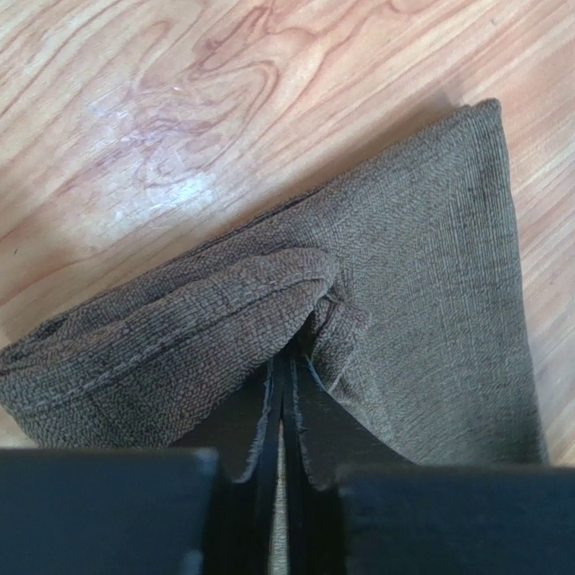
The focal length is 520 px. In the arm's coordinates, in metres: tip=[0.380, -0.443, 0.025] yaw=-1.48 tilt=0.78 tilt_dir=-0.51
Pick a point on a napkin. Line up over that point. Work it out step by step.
Napkin: at (422, 264)
Where the gripper would land: (267, 348)
Gap right in the picture ≈ 0.054 m
Gap up in the picture ≈ 0.022 m
Picture right, in the arm's axes = (cos(yaw), sin(yaw)) = (cos(-1.48), sin(-1.48)) = (0.091, -0.996)
Picture up, in the arm's axes = (-sin(yaw), cos(yaw)) = (0.996, 0.091)
Move = gap right × picture right + gap up × picture up = 0.054 × (0.091, -0.996) + 0.022 × (0.996, 0.091) = (0.027, -0.052) m
Goal = tip + move = (0.380, -0.443) + (0.027, -0.052) = (0.407, -0.495) m
Distance to move = √(0.027² + (-0.052)²) = 0.059 m
Lined up before moving (within 0.02 m)? 0.059 ≥ 0.02, so no
